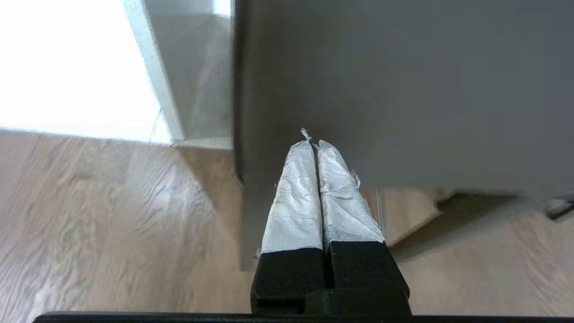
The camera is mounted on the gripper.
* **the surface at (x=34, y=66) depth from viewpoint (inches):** 36.0
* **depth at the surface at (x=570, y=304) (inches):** 32.1
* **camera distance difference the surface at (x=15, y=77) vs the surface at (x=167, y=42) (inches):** 10.5
